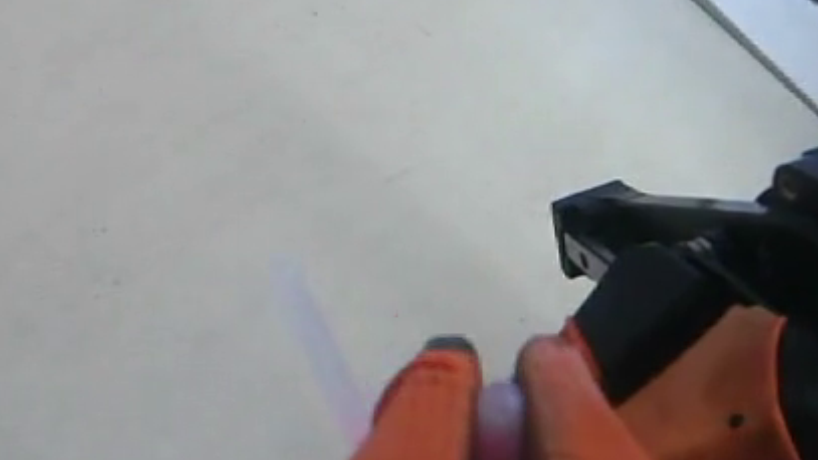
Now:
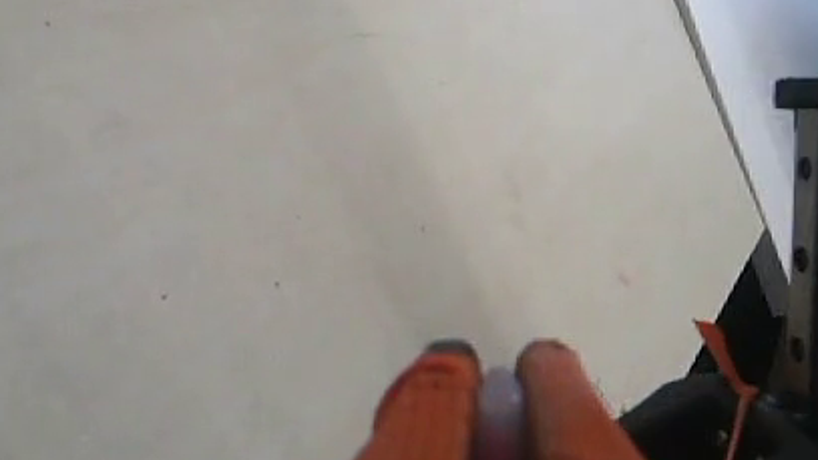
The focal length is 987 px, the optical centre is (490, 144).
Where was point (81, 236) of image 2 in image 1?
[213, 450]
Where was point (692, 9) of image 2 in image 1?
[726, 10]
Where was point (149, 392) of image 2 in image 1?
out of view
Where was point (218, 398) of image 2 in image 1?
out of view
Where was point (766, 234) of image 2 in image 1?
out of view
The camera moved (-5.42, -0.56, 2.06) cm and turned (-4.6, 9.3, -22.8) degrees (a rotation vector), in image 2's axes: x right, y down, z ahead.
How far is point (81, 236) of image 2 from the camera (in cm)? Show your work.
Same point in image 1: (213, 450)
Lens distortion: small
With the camera's turn undone = (213, 450) rotated by (4.6, -9.3, 22.8) degrees = (-48, 216)
Parallax in x = -48 − 81 = -129 px
Pixels from centre = -48 − 490 = -538 px
Depth = (focal length × move right − pixels from centre × move ahead) / parallax = (987 × (-5.42) − (-538) × 2.06) / (-129) = (-5349.54 − (-1108.28)) / (-129) = -4241.26 / (-129) = 32.9 cm
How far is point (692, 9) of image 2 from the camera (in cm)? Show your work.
Same point in image 1: (726, 10)
Lens distortion: small
With the camera's turn undone = (726, 10) rotated by (4.6, -9.3, 22.8) degrees = (615, 5)
Parallax in x = 615 − 692 = -77 px
Pixels from centre = 615 − 490 = 125 px
Depth = (focal length × move right − pixels from centre × move ahead) / parallax = (987 × (-5.42) − 125 × 2.06) / (-77) = (-5349.54 − 257.5) / (-77) = -5607.04 / (-77) = 72.8 cm
